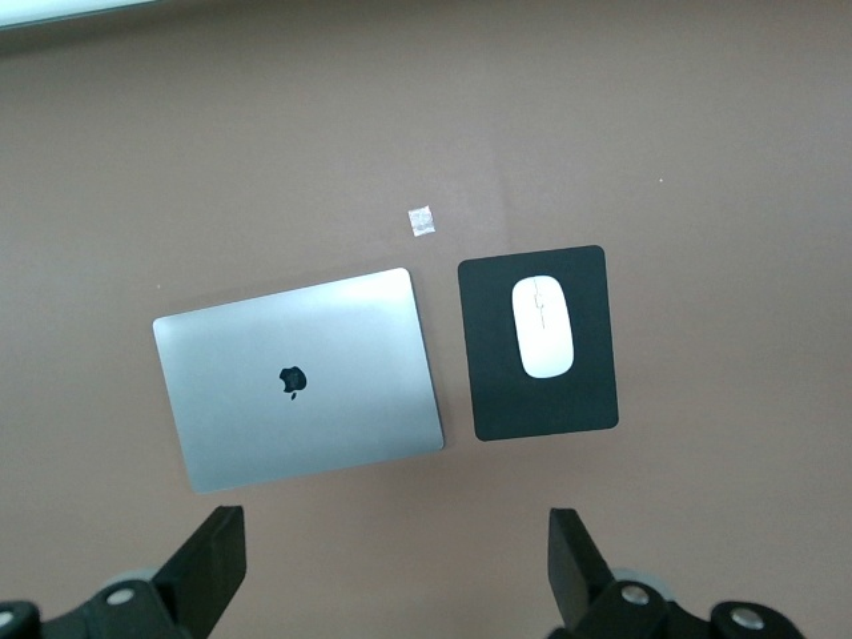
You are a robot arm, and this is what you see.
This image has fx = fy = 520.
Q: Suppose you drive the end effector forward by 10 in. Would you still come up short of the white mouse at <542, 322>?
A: Yep
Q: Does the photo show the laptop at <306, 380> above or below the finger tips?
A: Above
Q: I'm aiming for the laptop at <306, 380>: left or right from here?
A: Left
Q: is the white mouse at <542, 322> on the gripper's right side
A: Yep
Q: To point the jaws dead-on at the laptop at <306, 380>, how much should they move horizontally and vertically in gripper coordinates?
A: Left by 13.0 cm, down by 3.7 cm
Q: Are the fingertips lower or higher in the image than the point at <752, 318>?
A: Lower
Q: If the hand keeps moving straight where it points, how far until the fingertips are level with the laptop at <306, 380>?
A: Roughly 41.9 cm
